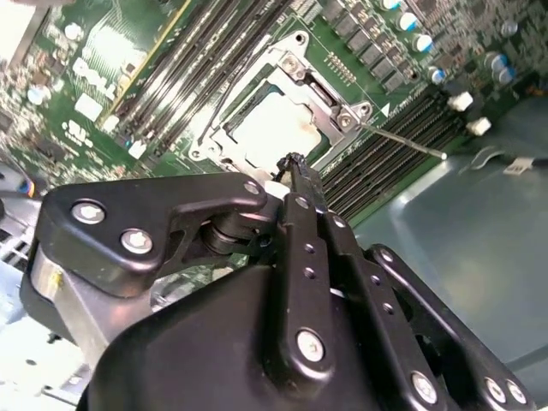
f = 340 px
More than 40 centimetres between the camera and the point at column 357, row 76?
no
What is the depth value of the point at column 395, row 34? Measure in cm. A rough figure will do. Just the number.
18
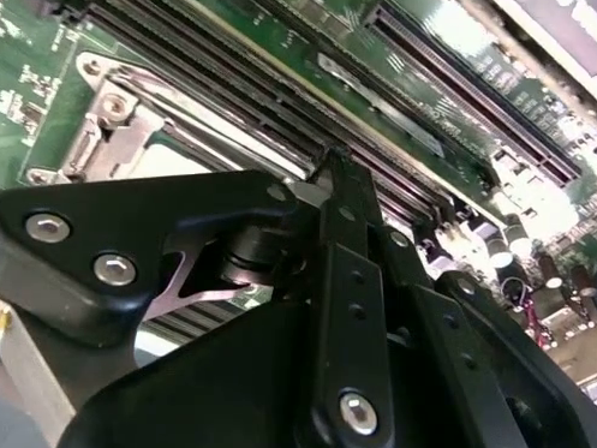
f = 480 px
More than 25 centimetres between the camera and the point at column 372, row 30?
no
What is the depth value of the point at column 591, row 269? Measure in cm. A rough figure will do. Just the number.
20
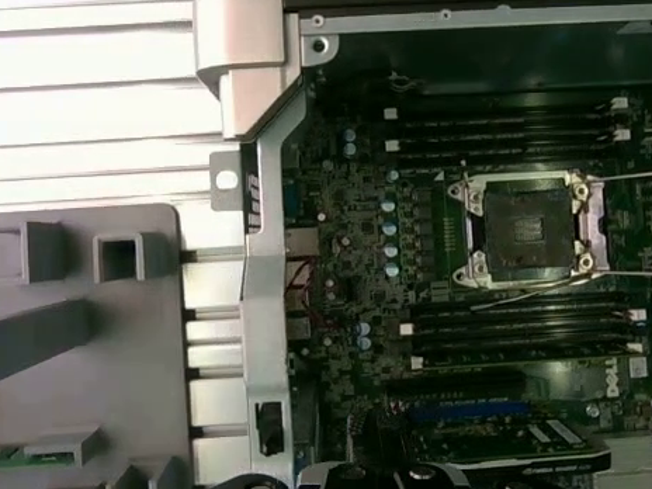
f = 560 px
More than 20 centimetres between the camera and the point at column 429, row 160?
yes
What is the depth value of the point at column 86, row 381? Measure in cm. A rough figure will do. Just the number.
38
